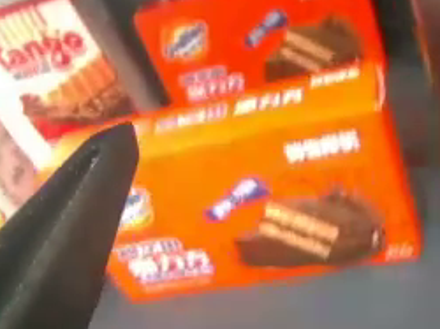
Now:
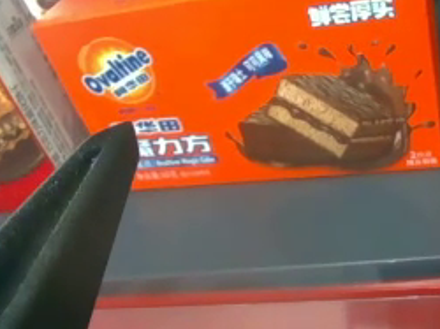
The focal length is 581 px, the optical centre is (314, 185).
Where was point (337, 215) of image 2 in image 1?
[328, 313]
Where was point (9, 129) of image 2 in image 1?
hidden
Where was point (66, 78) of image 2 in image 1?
hidden
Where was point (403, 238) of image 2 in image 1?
out of view
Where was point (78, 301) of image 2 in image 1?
on the gripper
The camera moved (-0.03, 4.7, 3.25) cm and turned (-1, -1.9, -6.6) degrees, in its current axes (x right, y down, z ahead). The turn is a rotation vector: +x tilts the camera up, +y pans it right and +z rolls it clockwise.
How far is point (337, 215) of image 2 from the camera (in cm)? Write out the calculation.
Same point in image 1: (328, 313)
Lens distortion: small
Without the rotation = (328, 313) rotated by (1, 1.9, 6.6) degrees = (333, 304)
Disparity in y = 304 − 215 = 89 px
Pixels from centre = 304 − 185 = 119 px
Depth = (focal length × move down − pixels from centre × move ahead) ÷ disparity = (581 × 4.7 − 119 × 3.25) ÷ 89 = (2730.7 − 386.75) ÷ 89 = 2343.95 ÷ 89 = 26.3 cm
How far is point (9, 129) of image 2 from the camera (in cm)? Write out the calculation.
Same point in image 1: hidden, so can't triangulate
Depth by eye ≈ 27.3 cm
